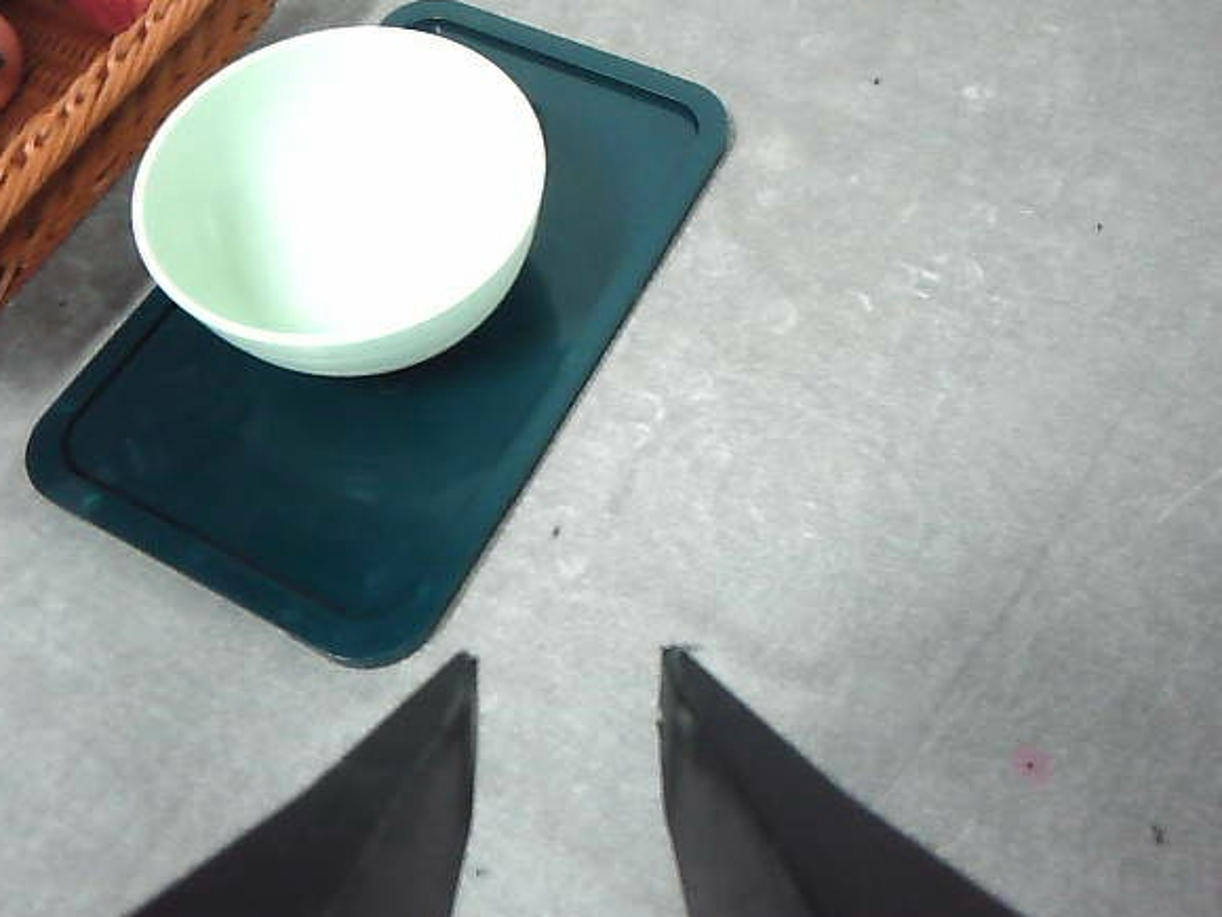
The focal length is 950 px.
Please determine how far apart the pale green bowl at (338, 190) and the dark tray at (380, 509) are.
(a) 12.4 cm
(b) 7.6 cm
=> a
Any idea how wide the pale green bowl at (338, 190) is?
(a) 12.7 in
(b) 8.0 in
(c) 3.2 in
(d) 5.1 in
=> d
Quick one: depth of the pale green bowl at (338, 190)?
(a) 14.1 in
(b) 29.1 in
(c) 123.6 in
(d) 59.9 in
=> a
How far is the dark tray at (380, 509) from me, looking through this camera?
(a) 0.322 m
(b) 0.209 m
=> a
